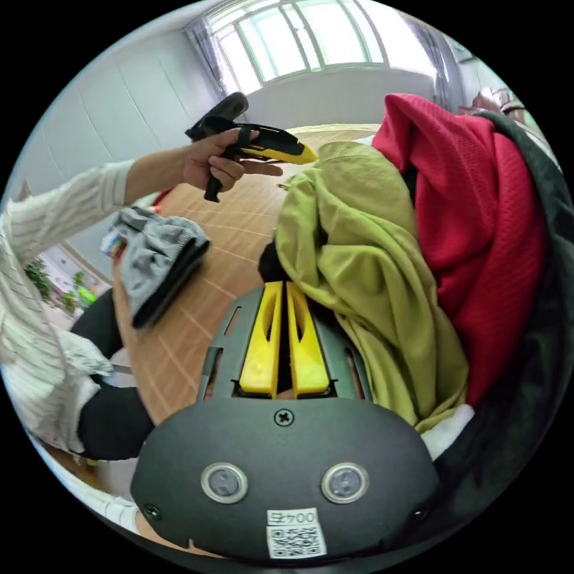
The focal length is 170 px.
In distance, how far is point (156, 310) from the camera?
247mm

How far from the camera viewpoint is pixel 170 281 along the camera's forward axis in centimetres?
24.9

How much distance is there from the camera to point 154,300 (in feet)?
0.79

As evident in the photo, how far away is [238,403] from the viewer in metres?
0.05
